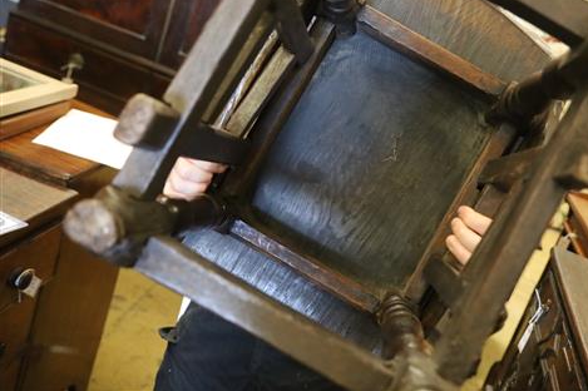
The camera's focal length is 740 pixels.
Find the depth of the spot at column 147, row 307.
A. 3494 millimeters B. 1537 millimeters C. 2317 millimeters D. 1019 millimeters
C. 2317 millimeters

Find the depth of the white paper sheet at column 85, row 138.
A. 1120 millimeters B. 1600 millimeters
B. 1600 millimeters

Find the depth of the spot at column 421, row 10.
A. 1150 millimeters B. 2207 millimeters C. 599 millimeters
A. 1150 millimeters

Find the depth of the spot at column 120, row 206.
A. 2208 millimeters B. 756 millimeters C. 1292 millimeters
B. 756 millimeters

Find the depth of the spot at column 339, row 233.
A. 565 millimeters B. 1151 millimeters C. 1643 millimeters D. 806 millimeters
B. 1151 millimeters

What's the spatial distance between the white paper sheet at column 85, row 138 and the spot at column 147, row 307?
A. 880 millimeters B. 1265 millimeters
A. 880 millimeters

how far the spot at column 120, row 206 from the spot at column 421, row 10
A. 596 millimeters B. 379 millimeters
A. 596 millimeters

